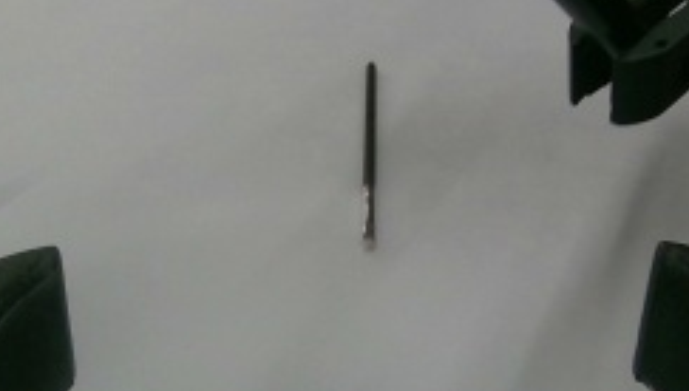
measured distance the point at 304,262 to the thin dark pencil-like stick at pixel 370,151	8.0 cm
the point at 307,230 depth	26.3 cm
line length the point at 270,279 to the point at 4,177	13.2 cm
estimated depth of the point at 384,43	39.8 cm
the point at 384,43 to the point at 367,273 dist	19.7 cm
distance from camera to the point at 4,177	26.4 cm
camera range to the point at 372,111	33.1 cm
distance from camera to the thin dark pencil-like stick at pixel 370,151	30.5 cm
